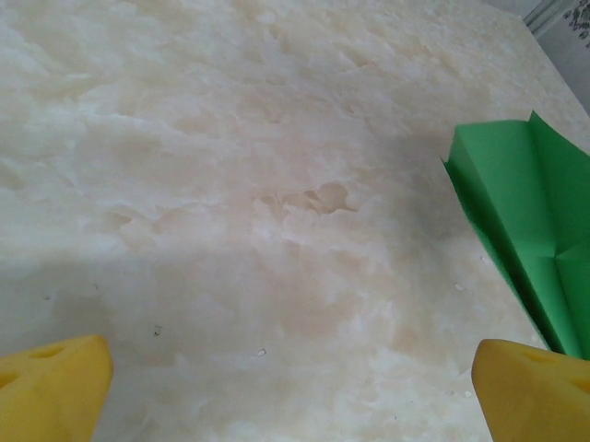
depth from camera for the plane at (525, 216)
218 mm
When you look at this picture and think about how far things are from the camera, which would you say is nearer, the spot at pixel (312, 14) or the spot at pixel (500, 210)?
the spot at pixel (500, 210)
Pick the nearer of the spot at pixel (149, 150) and the spot at pixel (480, 326).
the spot at pixel (149, 150)
How far off is the spot at pixel (314, 227) from whoever took this picture?
260 mm
Calculate the distance from the plane at (525, 216) to the spot at pixel (480, 75).
371 mm
